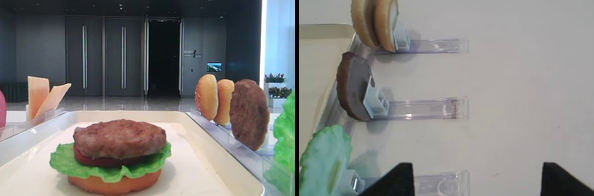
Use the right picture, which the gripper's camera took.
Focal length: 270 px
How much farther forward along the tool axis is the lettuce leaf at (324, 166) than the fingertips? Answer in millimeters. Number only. 130
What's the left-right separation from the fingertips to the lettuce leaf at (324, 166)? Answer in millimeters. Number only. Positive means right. -150
